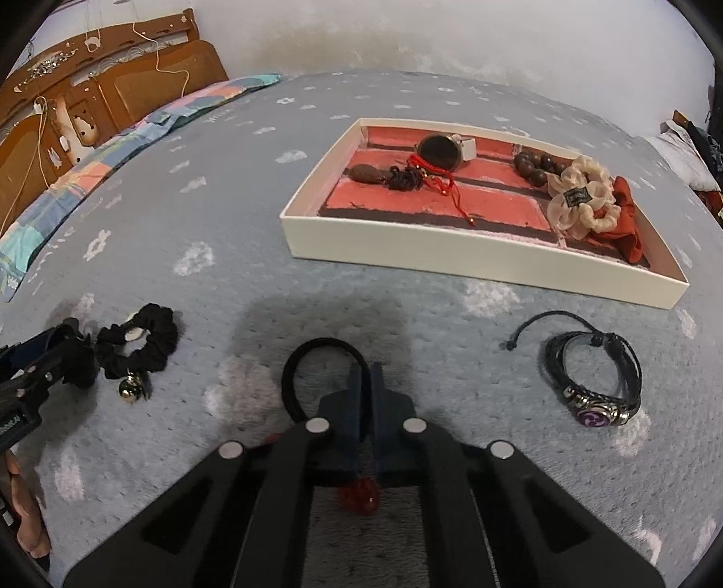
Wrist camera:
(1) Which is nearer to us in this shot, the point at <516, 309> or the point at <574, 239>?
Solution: the point at <516, 309>
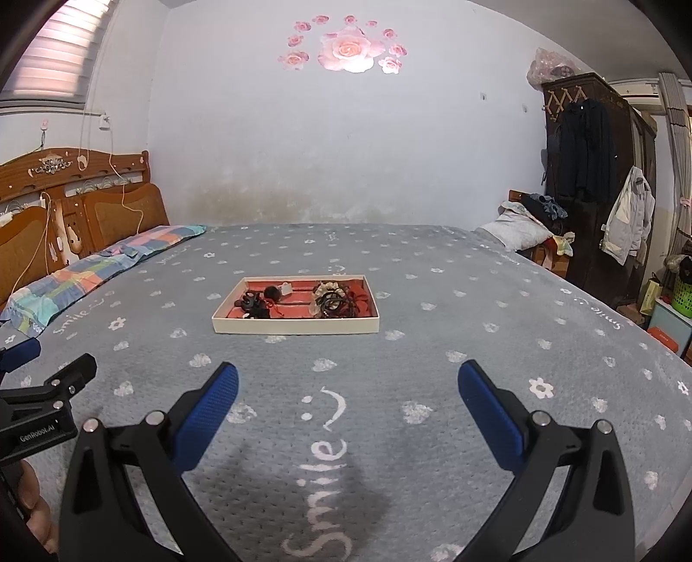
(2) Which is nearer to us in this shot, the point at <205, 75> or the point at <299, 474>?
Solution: the point at <299, 474>
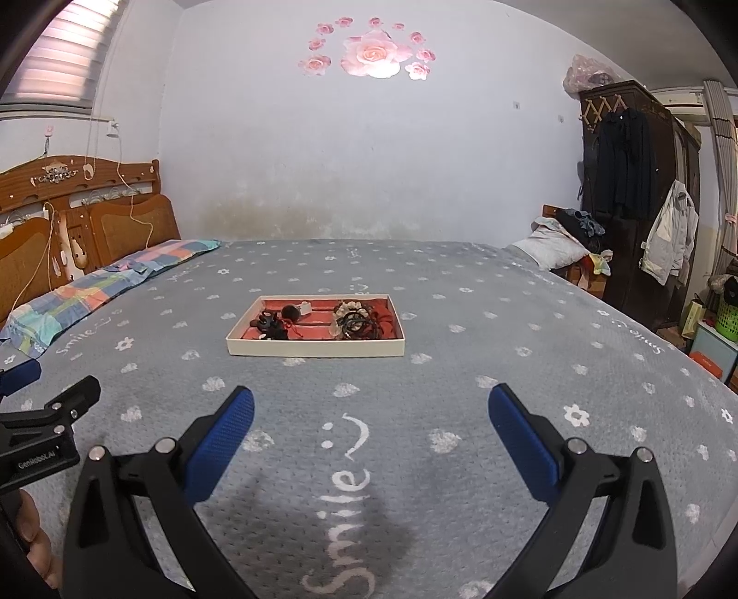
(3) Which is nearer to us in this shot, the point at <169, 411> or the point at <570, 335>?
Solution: the point at <169, 411>
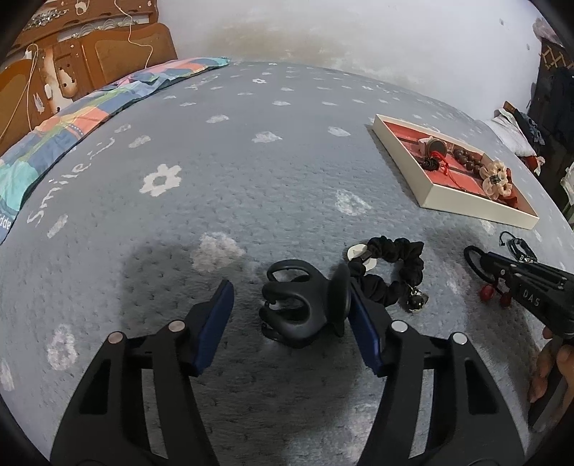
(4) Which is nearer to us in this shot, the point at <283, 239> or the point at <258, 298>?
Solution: the point at <258, 298>
